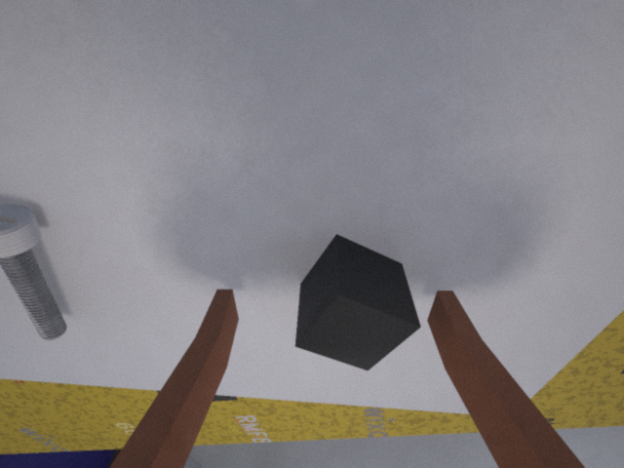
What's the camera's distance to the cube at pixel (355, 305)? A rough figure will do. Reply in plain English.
The distance between the lens and the cube at pixel (355, 305) is 113 millimeters.
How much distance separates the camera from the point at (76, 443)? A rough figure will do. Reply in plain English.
The image puts the point at (76, 443) at a depth of 304 millimeters.
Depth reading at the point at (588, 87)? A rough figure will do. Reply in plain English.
From the viewpoint of this photo, the point at (588, 87) is 100 millimeters away.
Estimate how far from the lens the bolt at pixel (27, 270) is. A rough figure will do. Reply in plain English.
The distance from the camera to the bolt at pixel (27, 270) is 140 millimeters.
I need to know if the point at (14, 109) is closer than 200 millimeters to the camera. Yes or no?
Yes.
